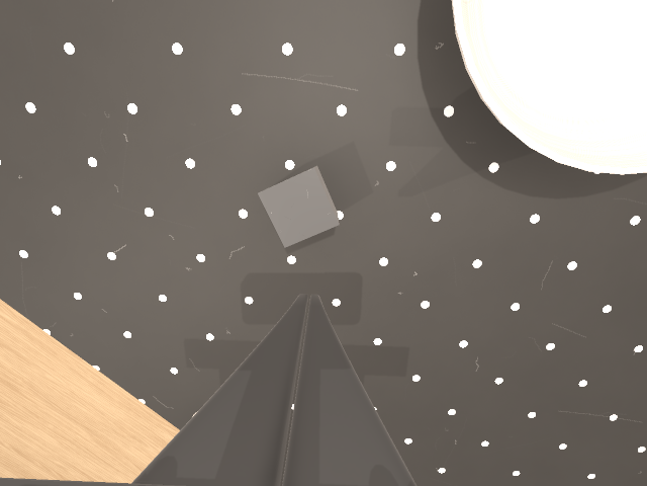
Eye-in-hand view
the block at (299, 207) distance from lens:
15.8cm
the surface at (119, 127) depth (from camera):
18.1cm
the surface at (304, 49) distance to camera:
16.6cm
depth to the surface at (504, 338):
21.5cm
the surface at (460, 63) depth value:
16.6cm
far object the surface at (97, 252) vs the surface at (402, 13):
the surface at (97, 252)
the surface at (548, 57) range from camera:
16.0cm
